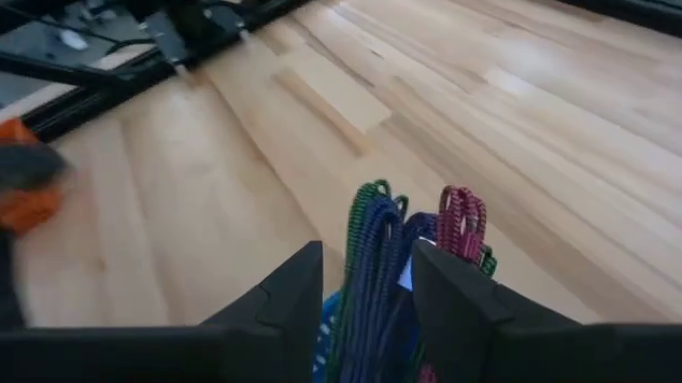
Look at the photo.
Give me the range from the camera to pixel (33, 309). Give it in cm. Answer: 31.2 cm
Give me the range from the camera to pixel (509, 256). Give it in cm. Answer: 24.8 cm
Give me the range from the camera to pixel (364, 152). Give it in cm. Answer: 33.7 cm
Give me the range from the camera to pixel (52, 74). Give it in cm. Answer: 43.8 cm
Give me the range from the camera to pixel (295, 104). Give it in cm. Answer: 40.6 cm
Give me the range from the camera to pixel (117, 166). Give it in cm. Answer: 41.1 cm
